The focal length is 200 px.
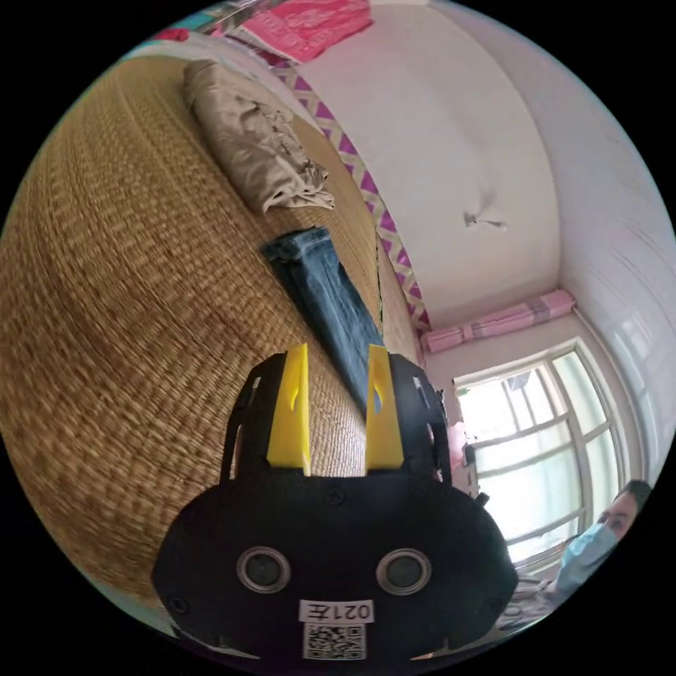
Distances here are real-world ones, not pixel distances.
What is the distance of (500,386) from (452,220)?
108.09 inches

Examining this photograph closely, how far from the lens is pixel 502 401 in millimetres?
2534

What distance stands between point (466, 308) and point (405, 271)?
1.410m

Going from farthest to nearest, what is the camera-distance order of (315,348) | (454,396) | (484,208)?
1. (454,396)
2. (484,208)
3. (315,348)

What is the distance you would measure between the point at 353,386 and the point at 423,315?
3358 mm

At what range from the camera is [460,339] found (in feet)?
10.297

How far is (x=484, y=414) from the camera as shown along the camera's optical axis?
101.95 inches

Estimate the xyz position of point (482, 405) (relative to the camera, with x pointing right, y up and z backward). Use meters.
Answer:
(2.358, -1.006, -2.680)

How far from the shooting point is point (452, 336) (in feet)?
10.349

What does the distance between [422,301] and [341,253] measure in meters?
2.969

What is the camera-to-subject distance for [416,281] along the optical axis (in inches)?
116.34

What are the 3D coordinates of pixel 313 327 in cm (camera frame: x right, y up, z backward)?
(-5.2, 3.3, -38.1)

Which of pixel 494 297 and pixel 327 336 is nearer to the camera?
pixel 327 336

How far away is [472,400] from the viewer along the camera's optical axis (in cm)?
280.1

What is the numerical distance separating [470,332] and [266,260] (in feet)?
11.937

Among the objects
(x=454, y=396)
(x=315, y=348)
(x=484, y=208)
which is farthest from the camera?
(x=454, y=396)

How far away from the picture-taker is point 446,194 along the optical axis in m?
1.940

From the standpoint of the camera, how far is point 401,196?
2.086m

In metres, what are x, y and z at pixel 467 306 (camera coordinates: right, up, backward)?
(2.321, 0.693, -3.117)

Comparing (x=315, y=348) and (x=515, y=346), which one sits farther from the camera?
(x=515, y=346)

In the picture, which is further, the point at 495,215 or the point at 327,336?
the point at 495,215

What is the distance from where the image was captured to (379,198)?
213.7cm

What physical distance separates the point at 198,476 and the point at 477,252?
3.540 m
